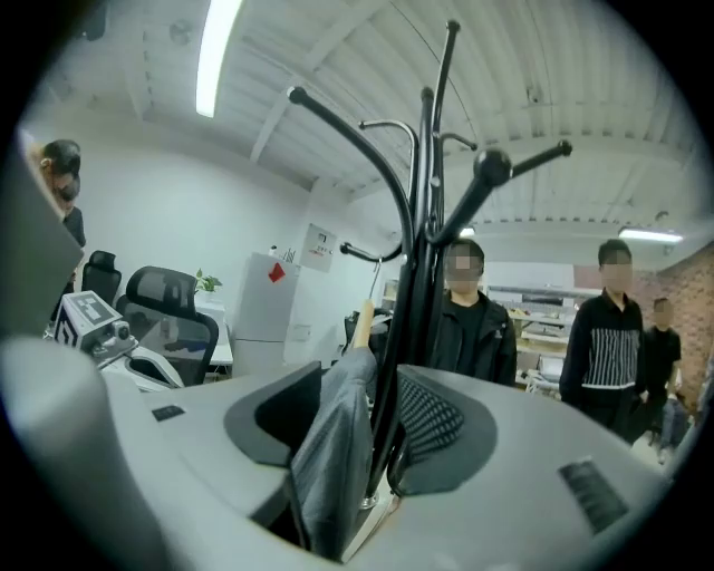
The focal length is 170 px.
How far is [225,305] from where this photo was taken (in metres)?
1.579

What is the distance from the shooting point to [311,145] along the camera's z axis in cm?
152.9

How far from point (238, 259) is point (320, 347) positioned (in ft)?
5.238

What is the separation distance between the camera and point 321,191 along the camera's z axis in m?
2.134

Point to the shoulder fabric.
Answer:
[335, 446]

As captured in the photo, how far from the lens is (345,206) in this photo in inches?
95.80

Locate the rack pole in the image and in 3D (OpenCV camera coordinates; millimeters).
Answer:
[418, 245], at (67, -43, 184)

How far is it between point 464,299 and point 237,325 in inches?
67.90

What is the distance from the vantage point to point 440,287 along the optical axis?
0.181 metres

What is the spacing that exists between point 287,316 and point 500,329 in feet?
5.598

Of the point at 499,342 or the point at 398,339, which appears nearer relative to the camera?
the point at 398,339

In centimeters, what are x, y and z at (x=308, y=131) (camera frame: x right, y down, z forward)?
(-53.8, -157.2, 132.8)

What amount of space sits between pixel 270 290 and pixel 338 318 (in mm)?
1254

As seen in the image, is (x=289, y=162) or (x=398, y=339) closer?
(x=398, y=339)

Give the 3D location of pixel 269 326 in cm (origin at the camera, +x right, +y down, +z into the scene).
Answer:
(-89.1, 41.9, 149.2)

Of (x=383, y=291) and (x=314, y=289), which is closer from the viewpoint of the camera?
(x=314, y=289)

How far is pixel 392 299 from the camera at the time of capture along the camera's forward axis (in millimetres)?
3223

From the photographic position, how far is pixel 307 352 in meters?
2.158

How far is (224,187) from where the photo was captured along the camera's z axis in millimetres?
1420
